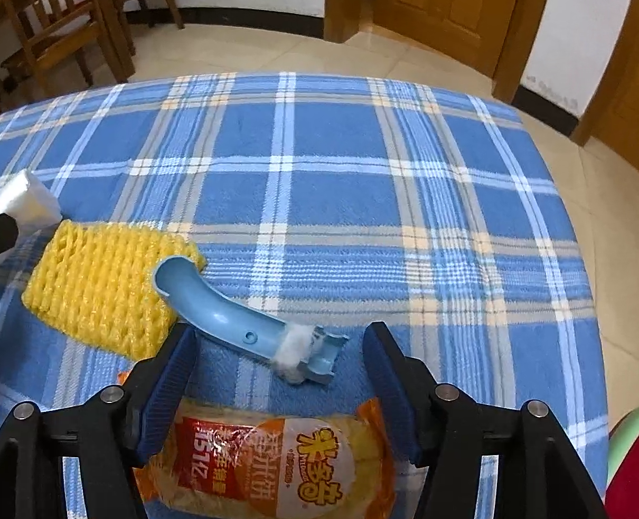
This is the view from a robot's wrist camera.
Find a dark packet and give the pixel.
no dark packet visible
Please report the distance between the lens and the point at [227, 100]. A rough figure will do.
20 centimetres
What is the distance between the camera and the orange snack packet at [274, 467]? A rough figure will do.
8 centimetres
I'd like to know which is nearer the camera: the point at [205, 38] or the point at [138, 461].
the point at [138, 461]
